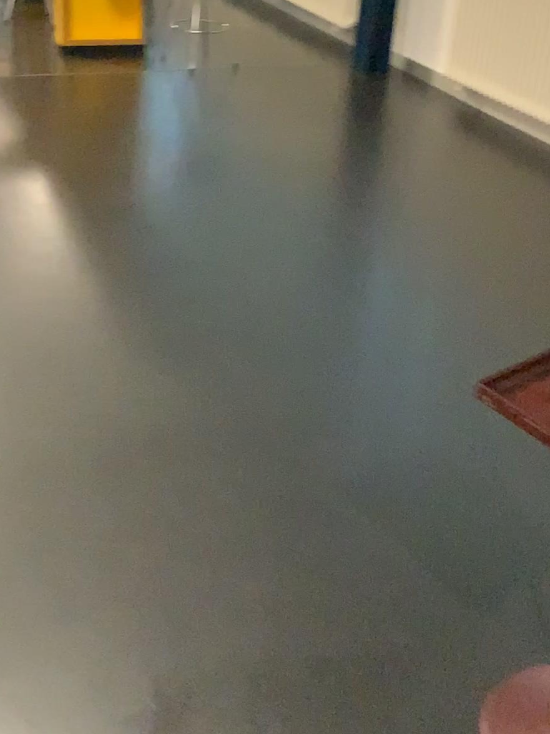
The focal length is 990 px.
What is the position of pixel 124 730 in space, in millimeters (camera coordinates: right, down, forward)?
(-238, 575, 1624)

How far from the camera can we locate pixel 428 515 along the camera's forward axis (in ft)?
7.00

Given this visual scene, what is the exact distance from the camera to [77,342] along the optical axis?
2.67m

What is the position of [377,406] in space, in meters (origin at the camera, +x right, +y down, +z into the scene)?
(0.25, 0.10, 2.48)

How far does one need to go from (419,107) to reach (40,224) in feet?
7.43

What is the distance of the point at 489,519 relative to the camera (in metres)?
2.14

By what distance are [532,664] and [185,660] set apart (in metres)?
0.61

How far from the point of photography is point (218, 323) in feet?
9.19

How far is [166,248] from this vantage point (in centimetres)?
321

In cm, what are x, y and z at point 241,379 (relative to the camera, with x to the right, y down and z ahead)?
(-9, 3, 255)

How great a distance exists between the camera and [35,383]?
248cm

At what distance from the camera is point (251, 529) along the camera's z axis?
2.06 m

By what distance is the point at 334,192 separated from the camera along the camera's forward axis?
12.3 feet

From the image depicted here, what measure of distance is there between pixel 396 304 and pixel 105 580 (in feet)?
4.55

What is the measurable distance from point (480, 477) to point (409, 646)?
56cm

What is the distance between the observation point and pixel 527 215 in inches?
145
